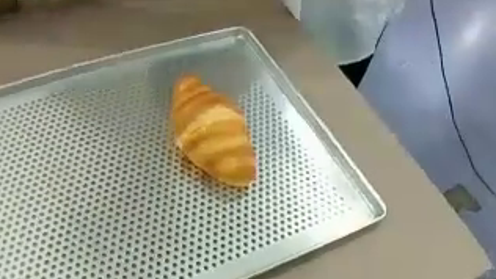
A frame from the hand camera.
What width must the gripper clear to close on the croissant at column 207, row 123?
=> 6.9 cm.
What's the camera depth reading for the croissant at column 207, row 123?
=> 53.5 cm.
